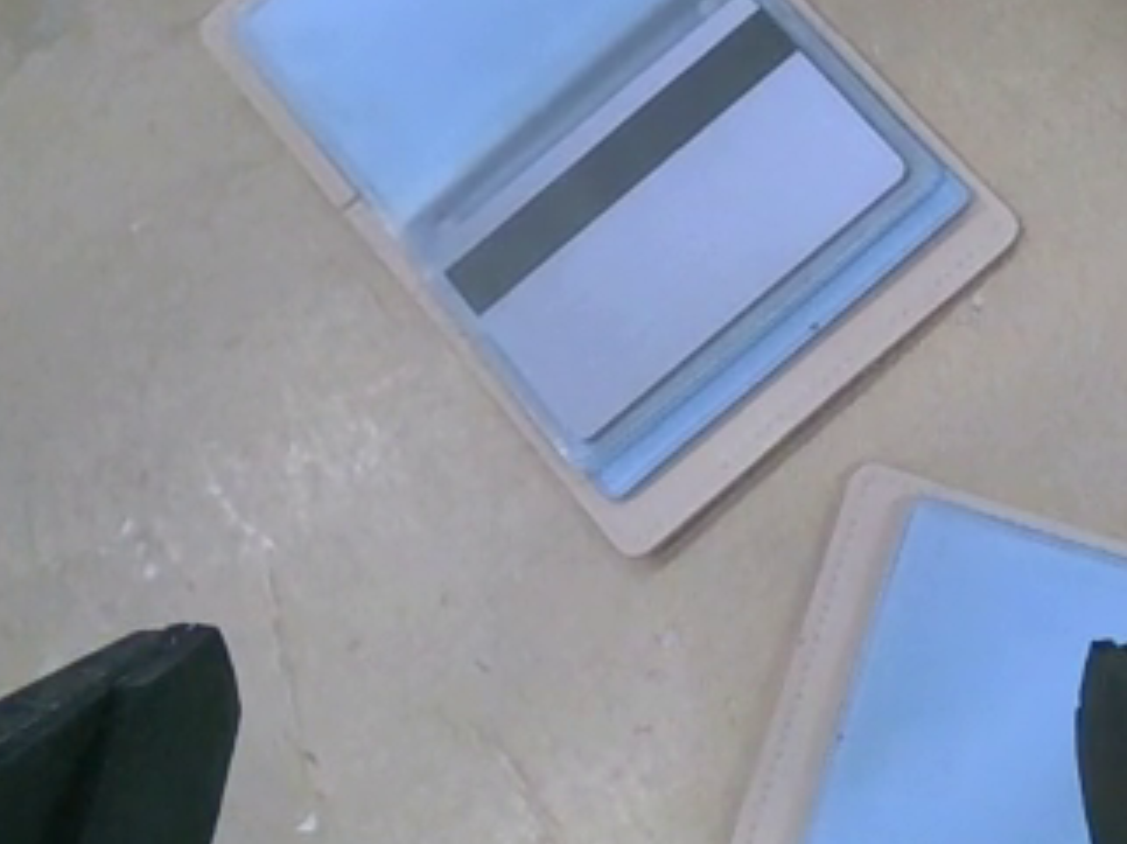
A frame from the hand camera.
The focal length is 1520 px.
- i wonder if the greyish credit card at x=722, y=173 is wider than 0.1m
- no
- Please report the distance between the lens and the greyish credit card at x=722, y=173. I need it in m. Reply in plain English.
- The distance between the lens and the greyish credit card at x=722, y=173 is 0.309m.
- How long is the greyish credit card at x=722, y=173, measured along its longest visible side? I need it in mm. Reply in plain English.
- The span of the greyish credit card at x=722, y=173 along its longest direction is 87mm.
